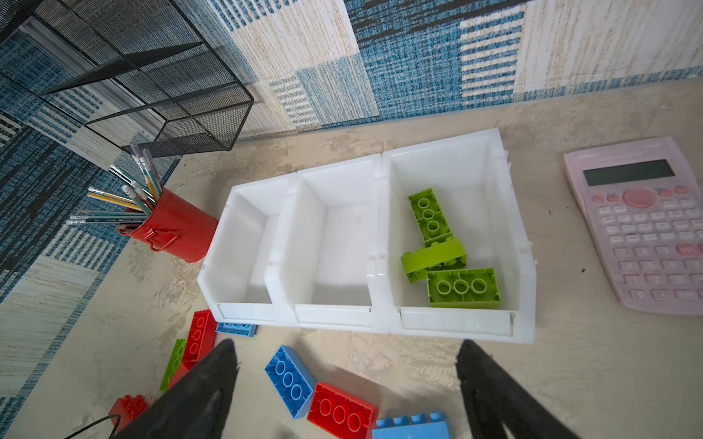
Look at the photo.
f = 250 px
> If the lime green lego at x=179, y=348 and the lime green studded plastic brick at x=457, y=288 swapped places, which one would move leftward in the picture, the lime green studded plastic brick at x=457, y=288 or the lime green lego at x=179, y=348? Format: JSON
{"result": "the lime green studded plastic brick"}
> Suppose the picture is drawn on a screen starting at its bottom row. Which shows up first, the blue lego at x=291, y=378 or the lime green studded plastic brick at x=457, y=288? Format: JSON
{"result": "the blue lego"}
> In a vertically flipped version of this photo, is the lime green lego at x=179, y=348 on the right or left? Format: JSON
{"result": "left"}
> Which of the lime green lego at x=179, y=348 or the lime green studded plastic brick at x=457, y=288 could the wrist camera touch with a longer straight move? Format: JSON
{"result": "the lime green lego"}
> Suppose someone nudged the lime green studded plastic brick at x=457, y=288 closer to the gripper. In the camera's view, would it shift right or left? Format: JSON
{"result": "left"}
